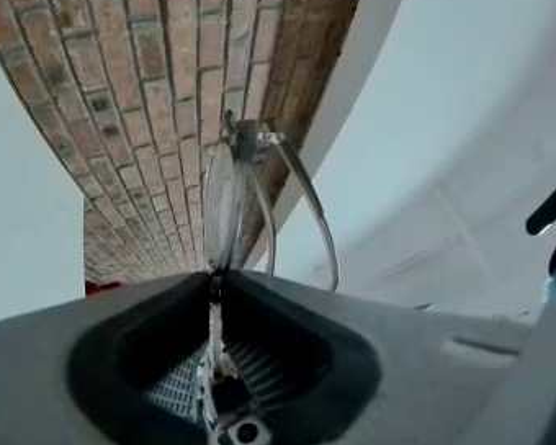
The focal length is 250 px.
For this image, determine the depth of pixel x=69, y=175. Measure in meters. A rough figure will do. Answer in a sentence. Measured from the camera, pixel x=69, y=175 is 0.48 m away.
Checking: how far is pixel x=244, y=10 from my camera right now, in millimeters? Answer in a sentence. In camera coordinates, pixel x=244, y=10 has a depth of 333 mm.
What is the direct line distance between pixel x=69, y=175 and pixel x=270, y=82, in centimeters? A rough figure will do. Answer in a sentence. The 3D distance between pixel x=69, y=175 and pixel x=270, y=82 comes to 57 cm.
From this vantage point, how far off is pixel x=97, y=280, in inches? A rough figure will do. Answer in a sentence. Pixel x=97, y=280 has a depth from the camera of 51 in.
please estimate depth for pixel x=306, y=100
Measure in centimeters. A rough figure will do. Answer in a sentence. The z-distance from the camera to pixel x=306, y=100 is 65 cm.
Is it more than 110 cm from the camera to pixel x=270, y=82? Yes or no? no
